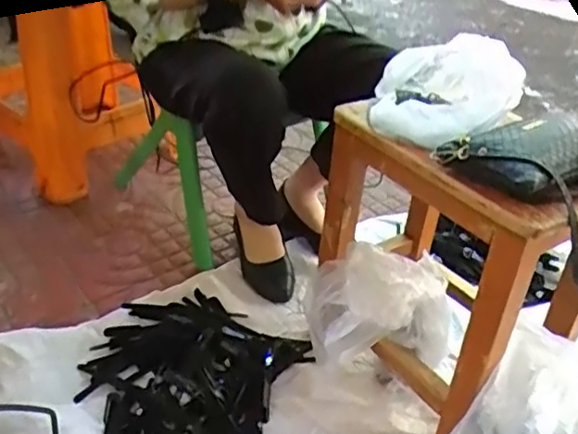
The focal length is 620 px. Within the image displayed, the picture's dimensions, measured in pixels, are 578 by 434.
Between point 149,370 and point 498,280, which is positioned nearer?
point 498,280

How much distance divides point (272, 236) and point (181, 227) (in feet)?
0.784

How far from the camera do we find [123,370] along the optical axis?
0.885 metres

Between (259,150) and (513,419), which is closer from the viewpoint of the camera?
(513,419)

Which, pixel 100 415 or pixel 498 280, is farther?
pixel 100 415

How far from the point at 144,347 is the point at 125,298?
0.144 m

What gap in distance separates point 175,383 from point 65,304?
0.330 metres

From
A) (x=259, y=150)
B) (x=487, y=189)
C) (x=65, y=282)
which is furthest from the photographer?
(x=65, y=282)

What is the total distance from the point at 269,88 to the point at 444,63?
232mm

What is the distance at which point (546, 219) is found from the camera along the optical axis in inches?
23.97

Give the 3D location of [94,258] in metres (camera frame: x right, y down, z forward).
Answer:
(-0.358, 0.076, 1.135)

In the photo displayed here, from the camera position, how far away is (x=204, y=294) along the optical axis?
3.339 feet

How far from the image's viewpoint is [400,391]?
87.1cm

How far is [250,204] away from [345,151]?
240 mm

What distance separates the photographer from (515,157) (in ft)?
1.999

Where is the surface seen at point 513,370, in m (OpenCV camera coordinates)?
(0.259, 0.177, 0.714)

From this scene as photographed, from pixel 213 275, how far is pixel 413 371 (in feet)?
1.286

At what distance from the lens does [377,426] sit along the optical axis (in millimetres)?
838

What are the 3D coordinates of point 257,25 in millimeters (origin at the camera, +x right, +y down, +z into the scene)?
(-48, -295, 954)

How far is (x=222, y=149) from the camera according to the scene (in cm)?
89.2

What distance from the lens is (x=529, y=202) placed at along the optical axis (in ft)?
2.001

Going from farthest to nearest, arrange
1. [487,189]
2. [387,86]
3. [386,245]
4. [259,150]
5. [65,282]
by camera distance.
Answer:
[65,282] → [386,245] → [259,150] → [387,86] → [487,189]

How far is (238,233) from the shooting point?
109.9cm
